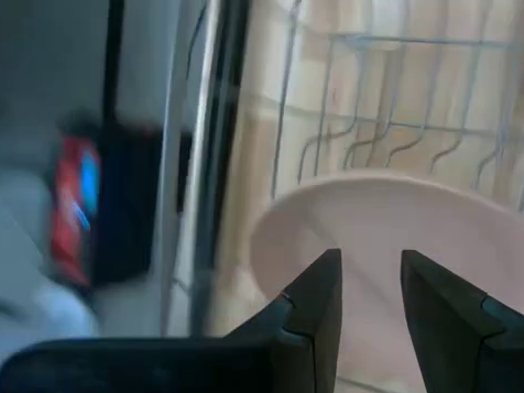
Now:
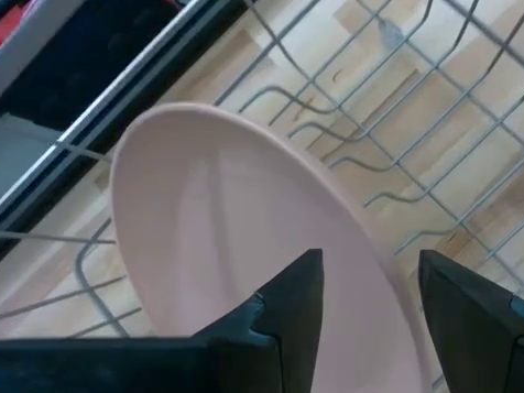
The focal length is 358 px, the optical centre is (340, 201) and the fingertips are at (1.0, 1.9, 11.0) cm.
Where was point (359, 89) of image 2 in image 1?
[361, 94]
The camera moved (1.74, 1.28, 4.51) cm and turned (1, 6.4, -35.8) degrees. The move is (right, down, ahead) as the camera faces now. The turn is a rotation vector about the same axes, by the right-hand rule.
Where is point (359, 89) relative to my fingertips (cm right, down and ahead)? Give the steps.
Same point in image 1: (361, 94)
Lens distortion: small
Without the rotation = (361, 94) rotated by (-1, -6.4, 35.8) degrees = (379, 121)
Parallax in y = 121 − 89 = 32 px
Pixels from centre = 121 − 201 = -80 px
Depth = (focal length × move down − pixels from centre × move ahead) ÷ parallax = (358 × 1.28 − (-80) × 4.51) ÷ 32 = (458.24 − (-360.8)) ÷ 32 = 819.04 ÷ 32 = 25.6 cm
Right of the camera = (x − centre x) × depth ÷ focal length = (359 − 340) × 25.6 ÷ 358 = 1.4 cm
Down from the camera = (y − centre y) × depth ÷ focal length = (89 − 201) × 25.6 ÷ 358 = -8.0 cm
Offset = (right, down, depth) − fingertips = (1.4, -8.0, 25.6) − (1.0, 1.9, 11.0) = (0.4, -9.9, 14.6) cm
Would the fingertips close on that exact spot? no
